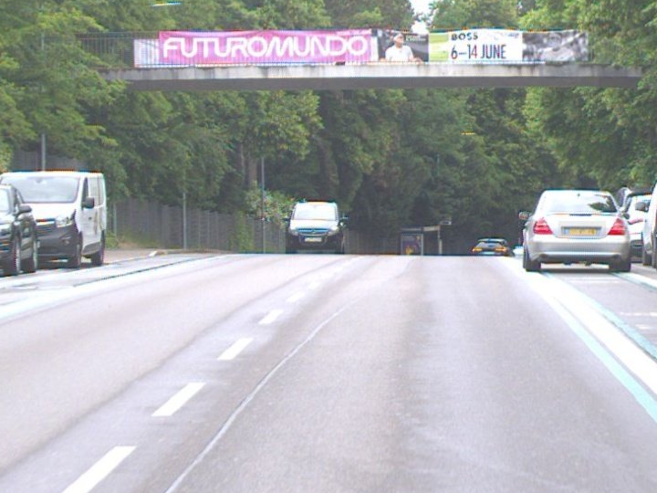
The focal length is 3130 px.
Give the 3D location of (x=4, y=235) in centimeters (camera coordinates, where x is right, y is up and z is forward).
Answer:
(-566, 20, 5490)

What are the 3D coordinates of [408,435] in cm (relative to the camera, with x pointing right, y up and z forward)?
(45, -107, 1776)

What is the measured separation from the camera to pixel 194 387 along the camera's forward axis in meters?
21.8

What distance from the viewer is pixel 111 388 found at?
22.0 m

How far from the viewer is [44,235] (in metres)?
55.7

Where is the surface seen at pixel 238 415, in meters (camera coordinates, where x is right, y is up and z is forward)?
(-0.55, -1.03, 19.18)

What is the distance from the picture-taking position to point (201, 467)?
628 inches

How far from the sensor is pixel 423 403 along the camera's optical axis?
65.8 feet

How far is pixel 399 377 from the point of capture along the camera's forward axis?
2275 cm

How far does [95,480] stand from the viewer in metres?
15.2

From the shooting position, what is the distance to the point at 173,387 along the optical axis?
2183 centimetres

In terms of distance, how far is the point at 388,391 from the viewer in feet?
70.2
